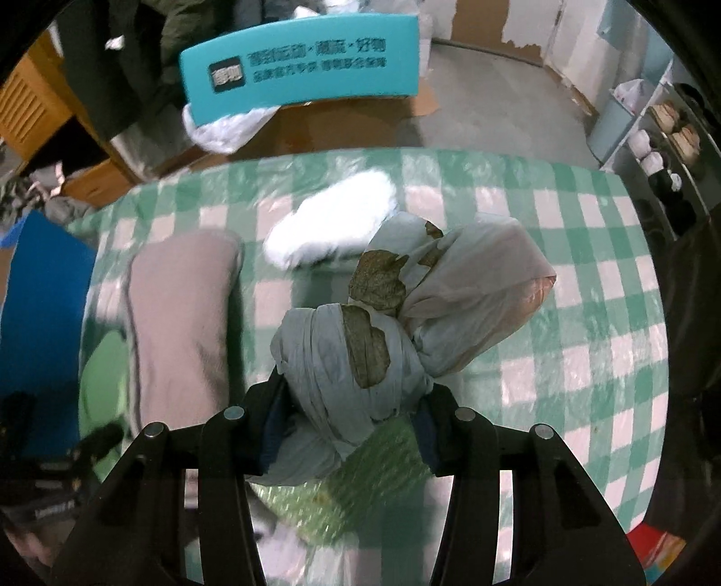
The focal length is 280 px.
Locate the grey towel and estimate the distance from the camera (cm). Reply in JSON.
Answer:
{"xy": [180, 325], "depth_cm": 16.0}

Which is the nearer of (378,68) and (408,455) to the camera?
(408,455)

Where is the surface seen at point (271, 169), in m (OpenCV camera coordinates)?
(-0.065, -0.102, 0.211)

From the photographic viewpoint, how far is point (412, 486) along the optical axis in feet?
0.504

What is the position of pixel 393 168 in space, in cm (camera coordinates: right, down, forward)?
(3.5, -9.7, 20.3)

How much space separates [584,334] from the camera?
6.57 inches

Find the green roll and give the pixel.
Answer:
(104, 369)

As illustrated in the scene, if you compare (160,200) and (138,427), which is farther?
(160,200)

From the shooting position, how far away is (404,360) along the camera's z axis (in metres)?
0.089

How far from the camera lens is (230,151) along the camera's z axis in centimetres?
36.0

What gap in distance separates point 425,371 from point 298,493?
0.140 metres

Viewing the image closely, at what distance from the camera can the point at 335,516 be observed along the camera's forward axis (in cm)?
14.6

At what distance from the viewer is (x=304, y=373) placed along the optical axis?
0.296 feet

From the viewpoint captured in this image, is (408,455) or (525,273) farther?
(408,455)

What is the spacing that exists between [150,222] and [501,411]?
0.343 metres

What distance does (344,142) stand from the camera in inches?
17.33

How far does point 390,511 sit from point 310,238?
0.195m

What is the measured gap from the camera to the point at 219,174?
0.703 feet

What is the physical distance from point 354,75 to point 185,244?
31.4cm
